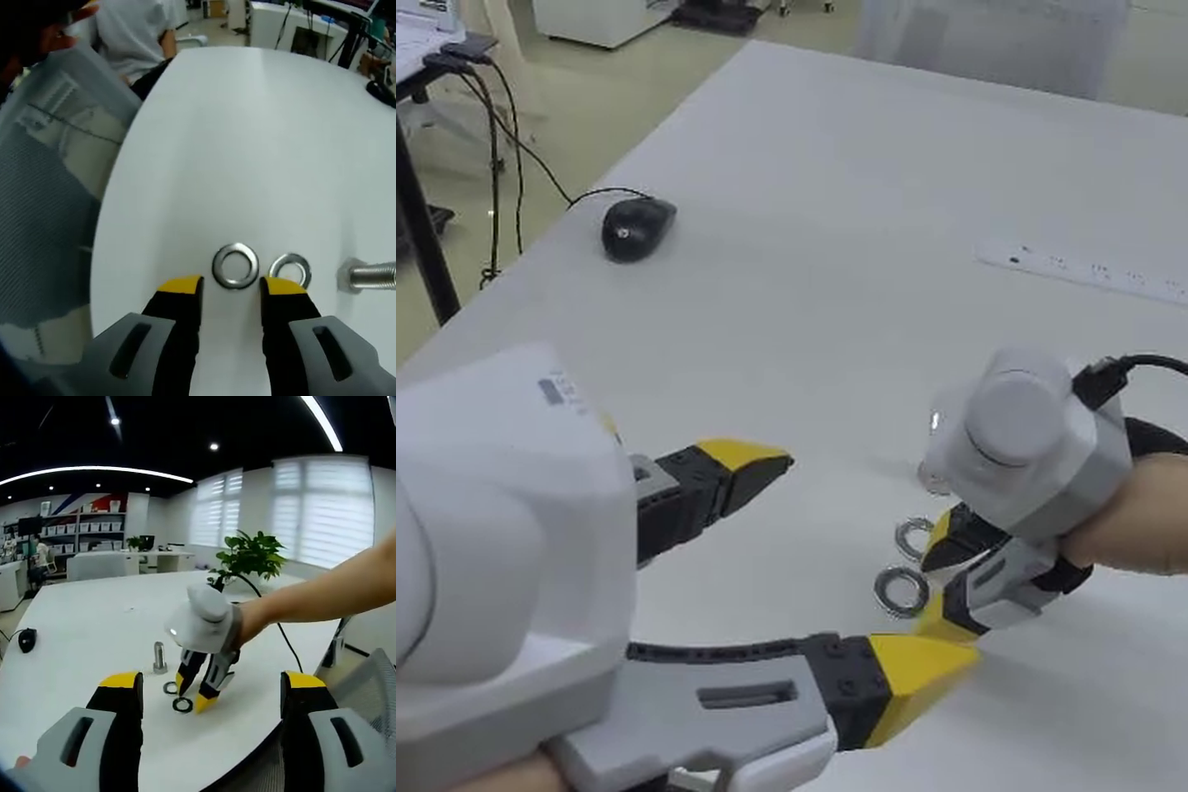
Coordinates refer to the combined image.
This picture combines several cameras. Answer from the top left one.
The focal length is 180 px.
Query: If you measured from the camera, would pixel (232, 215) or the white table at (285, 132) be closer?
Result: pixel (232, 215)
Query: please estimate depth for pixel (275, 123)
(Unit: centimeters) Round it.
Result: 16
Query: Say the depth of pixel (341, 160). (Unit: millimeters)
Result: 132
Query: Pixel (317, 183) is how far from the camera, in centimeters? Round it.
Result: 13
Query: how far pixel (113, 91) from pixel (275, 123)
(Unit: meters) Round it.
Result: 0.22
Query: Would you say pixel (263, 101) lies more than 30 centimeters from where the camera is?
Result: No
